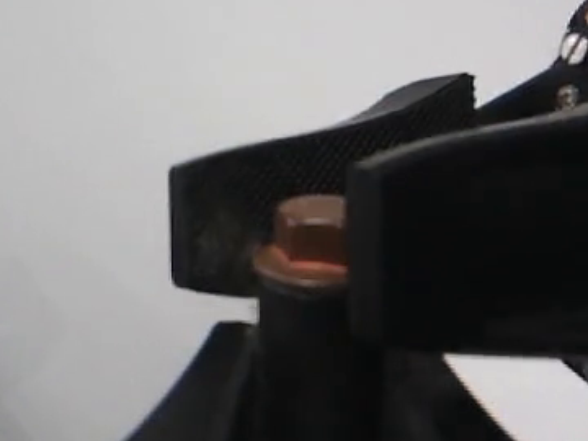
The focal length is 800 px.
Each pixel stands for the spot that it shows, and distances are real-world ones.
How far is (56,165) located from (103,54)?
185 mm

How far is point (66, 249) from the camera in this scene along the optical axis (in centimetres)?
108.9

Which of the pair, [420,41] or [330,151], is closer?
[330,151]

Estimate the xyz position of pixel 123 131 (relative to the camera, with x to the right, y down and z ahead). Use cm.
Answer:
(-20.3, -10.6, 95.7)

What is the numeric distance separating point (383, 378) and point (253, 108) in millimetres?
753

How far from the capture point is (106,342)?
1.112 metres

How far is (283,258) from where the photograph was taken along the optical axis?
11.1cm

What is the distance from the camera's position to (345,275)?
106 mm

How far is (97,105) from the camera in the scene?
96.4 cm

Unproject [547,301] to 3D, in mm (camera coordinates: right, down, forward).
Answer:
(31, 10, 101)

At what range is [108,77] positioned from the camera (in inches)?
36.97

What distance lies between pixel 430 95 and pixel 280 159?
1.67 inches

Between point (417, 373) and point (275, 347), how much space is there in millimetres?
19

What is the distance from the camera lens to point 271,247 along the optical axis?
0.115 meters

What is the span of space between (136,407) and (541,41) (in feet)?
2.435

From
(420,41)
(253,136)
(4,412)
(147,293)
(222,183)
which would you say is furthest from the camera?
(4,412)

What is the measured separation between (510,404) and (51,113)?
25.65 inches

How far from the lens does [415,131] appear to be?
0.159 m

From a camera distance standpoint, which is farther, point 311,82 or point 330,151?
point 311,82

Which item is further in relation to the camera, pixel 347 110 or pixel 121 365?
pixel 121 365

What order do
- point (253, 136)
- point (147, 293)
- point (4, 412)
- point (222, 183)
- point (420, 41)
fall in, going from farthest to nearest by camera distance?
point (4, 412), point (147, 293), point (253, 136), point (420, 41), point (222, 183)

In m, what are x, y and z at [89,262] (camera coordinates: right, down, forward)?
(-0.269, 0.054, 1.073)

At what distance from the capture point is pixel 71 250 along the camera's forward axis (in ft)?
3.554
